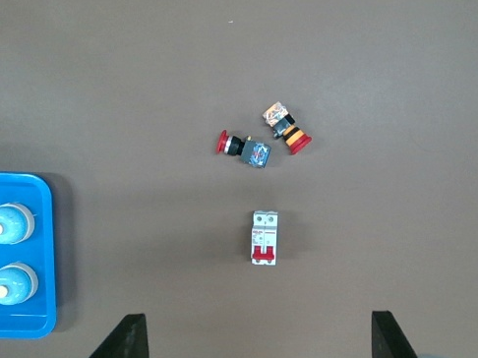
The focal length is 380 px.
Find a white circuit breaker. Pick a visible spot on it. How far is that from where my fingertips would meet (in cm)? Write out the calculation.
Where the fingertips would meet: pixel (259, 319), depth ≈ 16.4 cm
White circuit breaker: pixel (264, 238), depth ≈ 54.3 cm
Ahead = object depth − fingertip depth = 54.3 − 16.4 = 37.9 cm
Right of the fingertips ≈ -1.8 cm
Down from the fingertips ≈ 2.3 cm
Distance = √(ahead² + right² + down²) = √(37.9² + (-1.8)² + 2.3²) = 38.0 cm
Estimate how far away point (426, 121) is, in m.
0.588
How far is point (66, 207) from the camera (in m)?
0.605
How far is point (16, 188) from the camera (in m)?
0.595
